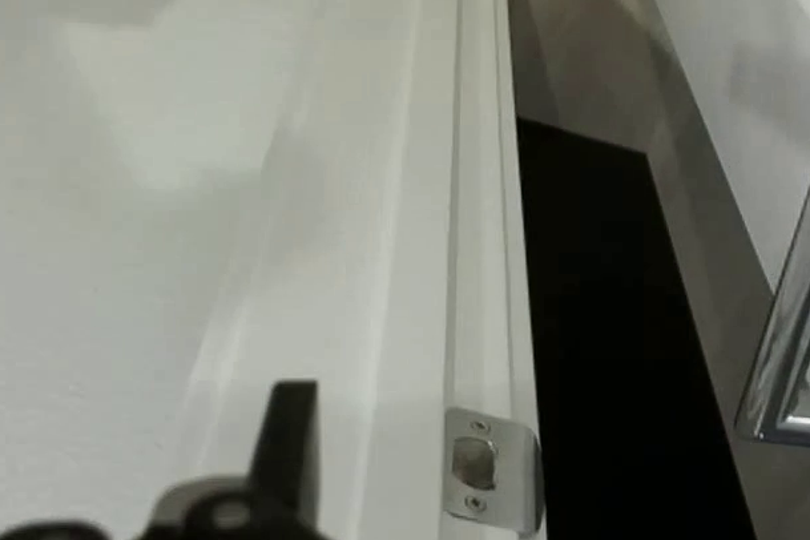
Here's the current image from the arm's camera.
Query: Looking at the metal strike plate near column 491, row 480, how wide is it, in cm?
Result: 3.8 cm
